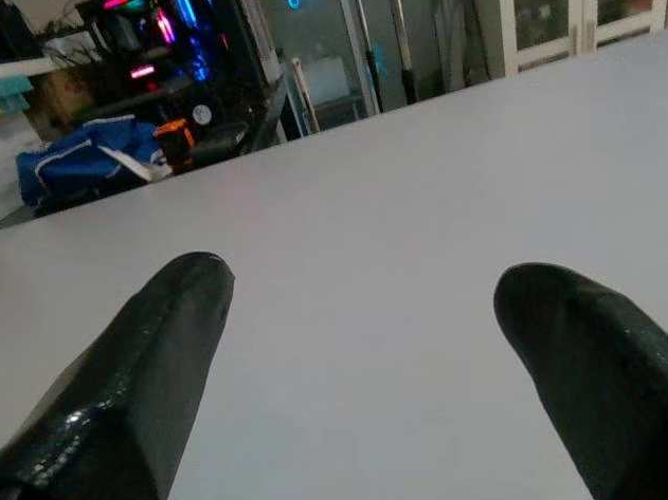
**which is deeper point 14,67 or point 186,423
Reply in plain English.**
Probably point 14,67.

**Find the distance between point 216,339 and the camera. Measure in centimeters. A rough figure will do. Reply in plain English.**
Maybe 10 centimeters.

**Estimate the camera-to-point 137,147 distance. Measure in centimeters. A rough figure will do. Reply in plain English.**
Roughly 93 centimeters.

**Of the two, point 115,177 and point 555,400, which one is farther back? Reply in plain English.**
It's point 115,177.

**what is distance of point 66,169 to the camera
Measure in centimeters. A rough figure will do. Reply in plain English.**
Somewhere near 85 centimeters.

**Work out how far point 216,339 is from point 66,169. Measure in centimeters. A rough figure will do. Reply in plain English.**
Estimated: 93 centimeters.

